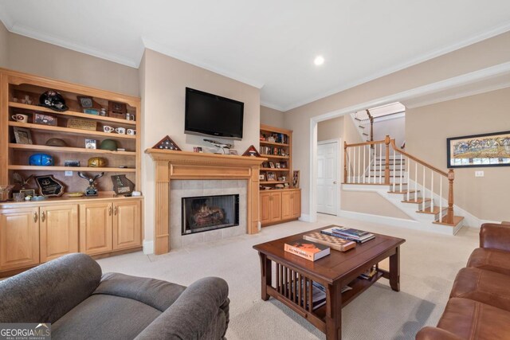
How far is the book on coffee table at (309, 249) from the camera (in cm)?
157.4
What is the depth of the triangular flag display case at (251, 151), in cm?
379.7
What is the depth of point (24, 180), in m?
2.510
